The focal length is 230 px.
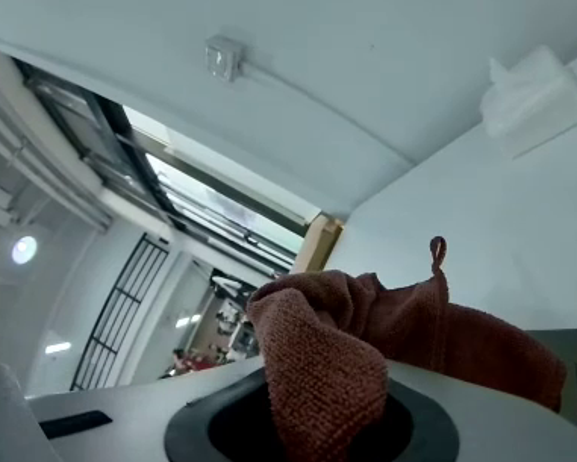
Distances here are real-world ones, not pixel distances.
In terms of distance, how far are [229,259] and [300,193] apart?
3.33 meters

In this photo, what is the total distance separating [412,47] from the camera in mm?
281

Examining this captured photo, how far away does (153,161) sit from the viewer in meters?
2.03

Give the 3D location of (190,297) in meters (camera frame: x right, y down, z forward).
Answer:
(-2.000, 1.322, 4.396)

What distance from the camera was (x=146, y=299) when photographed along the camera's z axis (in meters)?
4.26

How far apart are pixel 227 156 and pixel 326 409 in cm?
83.2

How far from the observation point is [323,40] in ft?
1.14

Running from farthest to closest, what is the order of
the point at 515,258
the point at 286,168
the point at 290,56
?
the point at 286,168 → the point at 290,56 → the point at 515,258

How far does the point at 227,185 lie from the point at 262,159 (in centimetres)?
109.9

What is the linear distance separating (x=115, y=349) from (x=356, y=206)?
579.8cm

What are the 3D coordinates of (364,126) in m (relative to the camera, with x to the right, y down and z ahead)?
(0.163, -0.232, 0.465)

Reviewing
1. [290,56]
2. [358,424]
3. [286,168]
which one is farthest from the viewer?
[286,168]

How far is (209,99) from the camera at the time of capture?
0.60 meters

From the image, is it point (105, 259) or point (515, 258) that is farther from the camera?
point (105, 259)

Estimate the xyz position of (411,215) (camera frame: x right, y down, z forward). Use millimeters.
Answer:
(208, -27, 358)

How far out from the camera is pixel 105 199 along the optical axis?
3.98 meters

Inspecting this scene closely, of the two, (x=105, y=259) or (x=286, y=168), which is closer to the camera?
(x=286, y=168)

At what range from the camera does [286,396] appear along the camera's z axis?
65 mm

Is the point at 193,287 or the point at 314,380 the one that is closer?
the point at 314,380

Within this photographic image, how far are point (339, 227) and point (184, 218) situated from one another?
2852 millimetres

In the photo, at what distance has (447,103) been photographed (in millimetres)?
325

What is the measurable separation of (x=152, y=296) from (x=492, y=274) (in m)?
5.22

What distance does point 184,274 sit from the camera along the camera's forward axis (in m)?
4.41
